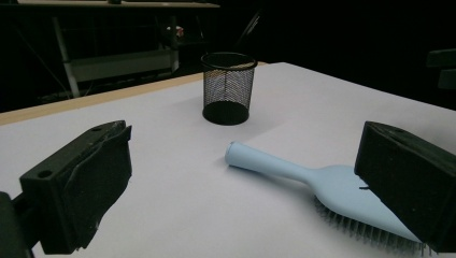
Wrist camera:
Is the cup more than 6.1 inches wide, edge to edge? (Y/N) -> N
For the brush handle located at (244, 157) and the cup, whose distance to the camera is larger? -> the cup
The cup, length end to end? -> 5.1 inches
